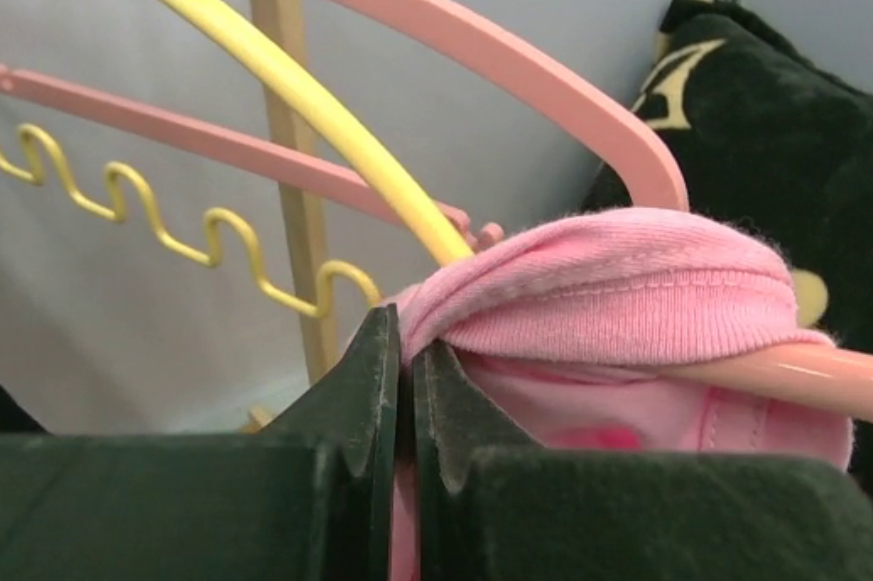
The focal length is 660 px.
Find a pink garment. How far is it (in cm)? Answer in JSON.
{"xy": [556, 316], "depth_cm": 11.6}
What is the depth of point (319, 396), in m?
0.095
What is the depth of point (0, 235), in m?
0.465
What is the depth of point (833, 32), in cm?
61.6
